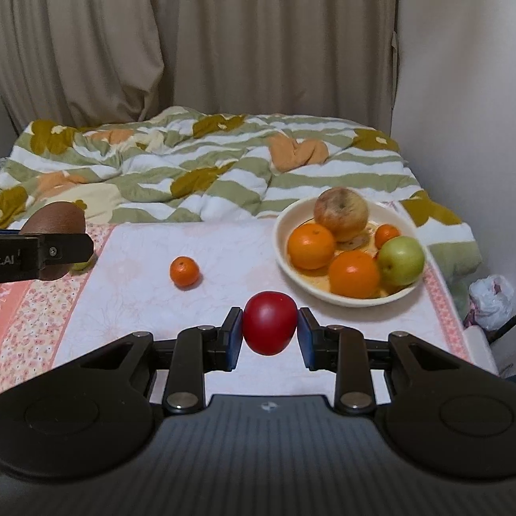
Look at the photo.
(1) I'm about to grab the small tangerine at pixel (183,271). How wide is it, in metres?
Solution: About 0.036 metres
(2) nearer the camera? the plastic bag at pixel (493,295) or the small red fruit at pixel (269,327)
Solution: The small red fruit
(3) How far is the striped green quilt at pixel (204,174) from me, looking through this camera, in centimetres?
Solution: About 83.3 centimetres
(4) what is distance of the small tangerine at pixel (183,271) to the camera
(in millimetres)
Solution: About 337 millimetres
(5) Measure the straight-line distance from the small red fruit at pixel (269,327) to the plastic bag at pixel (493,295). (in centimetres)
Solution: About 79.8 centimetres
